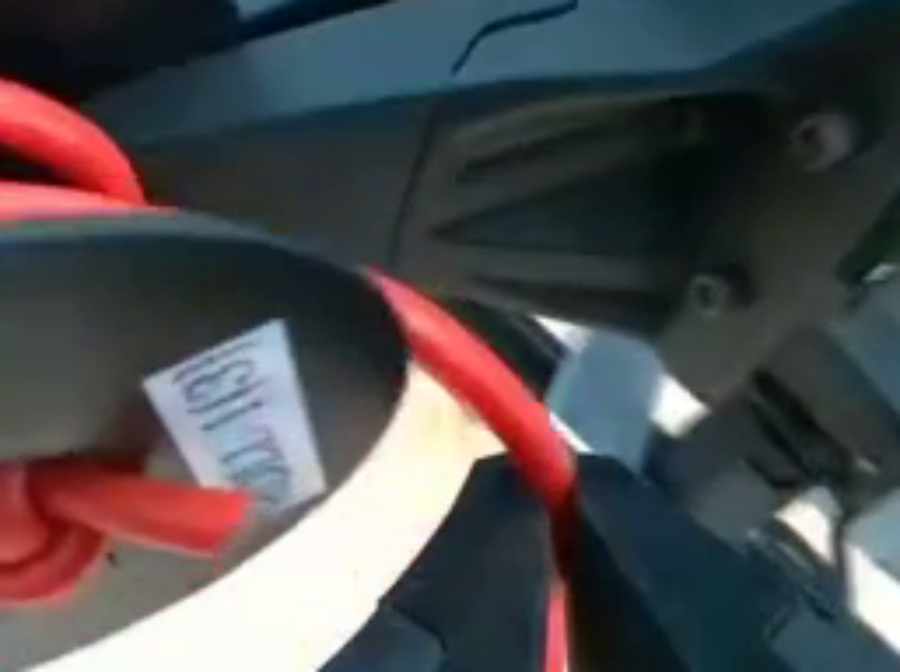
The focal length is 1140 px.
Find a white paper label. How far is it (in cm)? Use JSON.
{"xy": [225, 397], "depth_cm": 8.8}
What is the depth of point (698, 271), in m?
0.124
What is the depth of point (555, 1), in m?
0.099
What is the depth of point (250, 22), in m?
0.095
